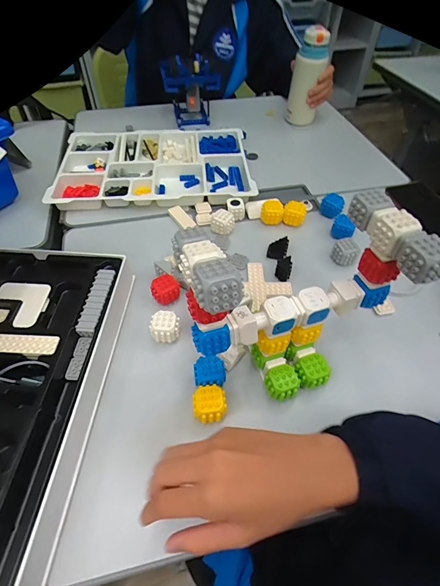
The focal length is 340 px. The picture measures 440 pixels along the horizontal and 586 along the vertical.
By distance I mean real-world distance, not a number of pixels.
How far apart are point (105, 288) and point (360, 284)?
316mm

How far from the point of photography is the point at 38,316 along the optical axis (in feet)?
1.401

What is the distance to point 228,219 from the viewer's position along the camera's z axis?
56.9 centimetres

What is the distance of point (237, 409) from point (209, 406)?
50 millimetres

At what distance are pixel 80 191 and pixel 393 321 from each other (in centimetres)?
59.0

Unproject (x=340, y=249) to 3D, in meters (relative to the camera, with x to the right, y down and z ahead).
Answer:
(0.187, -0.067, 0.531)

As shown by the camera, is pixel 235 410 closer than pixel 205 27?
Yes

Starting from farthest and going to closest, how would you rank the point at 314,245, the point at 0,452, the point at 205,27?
the point at 205,27 > the point at 314,245 > the point at 0,452

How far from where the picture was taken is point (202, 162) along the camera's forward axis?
0.684 meters

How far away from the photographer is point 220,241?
571mm

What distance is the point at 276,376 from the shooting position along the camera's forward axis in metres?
0.392

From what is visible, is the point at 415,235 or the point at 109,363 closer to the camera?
the point at 415,235

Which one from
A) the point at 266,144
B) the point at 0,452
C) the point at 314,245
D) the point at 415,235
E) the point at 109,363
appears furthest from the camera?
the point at 266,144

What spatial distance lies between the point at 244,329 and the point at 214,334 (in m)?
0.032

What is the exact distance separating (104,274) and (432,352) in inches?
18.33

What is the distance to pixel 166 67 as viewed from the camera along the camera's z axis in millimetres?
804

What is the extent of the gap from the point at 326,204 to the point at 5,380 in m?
0.550

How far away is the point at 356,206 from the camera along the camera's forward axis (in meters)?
0.346

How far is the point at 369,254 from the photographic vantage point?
348 mm

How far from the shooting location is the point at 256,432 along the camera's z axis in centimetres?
27.3

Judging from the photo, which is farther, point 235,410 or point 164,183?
point 164,183

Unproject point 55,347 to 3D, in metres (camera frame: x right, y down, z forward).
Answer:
(-0.194, 0.065, 0.401)

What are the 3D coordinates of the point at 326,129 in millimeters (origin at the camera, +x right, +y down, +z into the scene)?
(273, -421, 875)
